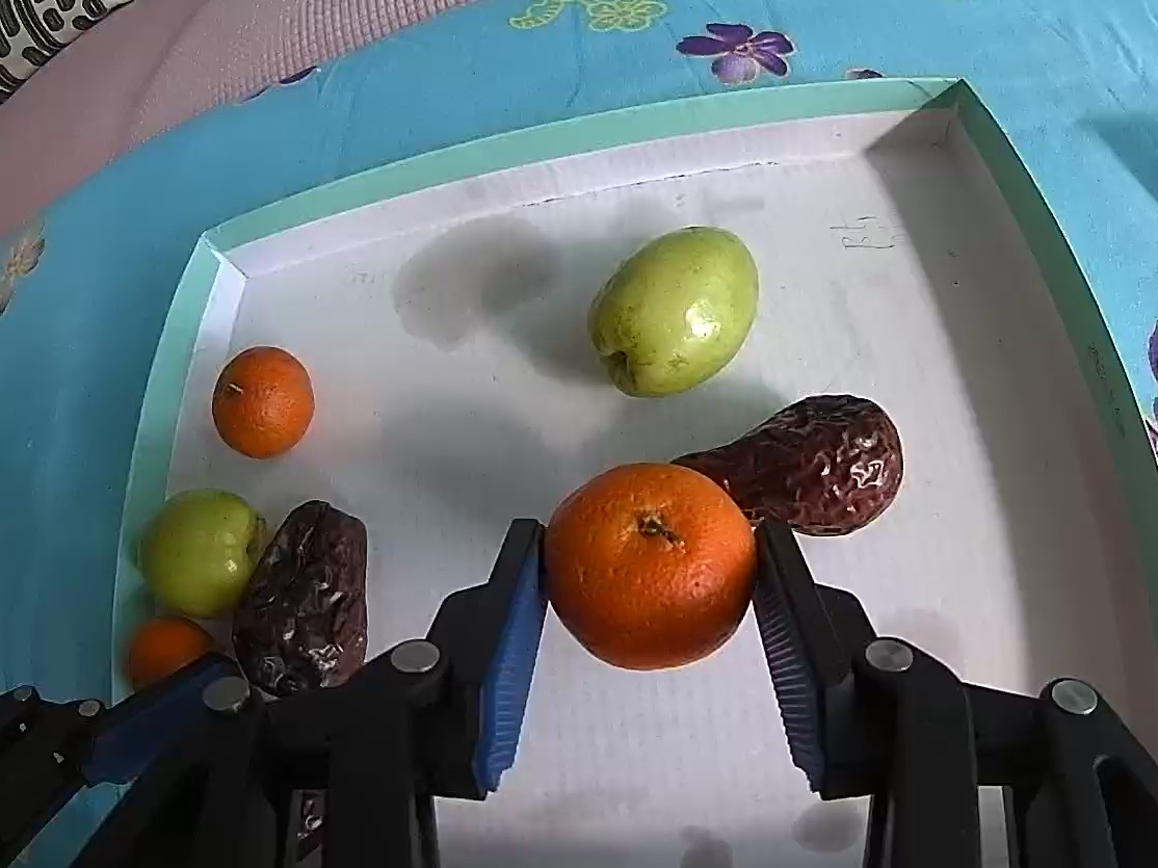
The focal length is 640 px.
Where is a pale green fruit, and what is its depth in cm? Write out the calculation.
Pixel: (678, 313)
Edges: (599, 357), (757, 265)
Apparent span = sqrt((757 - 599)^2 + (357 - 265)^2) = 183 px
Real span ≈ 4.6 cm
Depth = focal length * real span / apparent span = 640 * 4.6 / 183 = 16.1 cm
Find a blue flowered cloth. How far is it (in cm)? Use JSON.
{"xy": [1010, 3], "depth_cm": 24.5}
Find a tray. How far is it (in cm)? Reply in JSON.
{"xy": [168, 367], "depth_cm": 18.6}
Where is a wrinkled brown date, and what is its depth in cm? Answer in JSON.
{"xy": [813, 465], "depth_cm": 13.1}
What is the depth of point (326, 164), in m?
0.251
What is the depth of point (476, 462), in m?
0.177
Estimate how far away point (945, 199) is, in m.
0.194
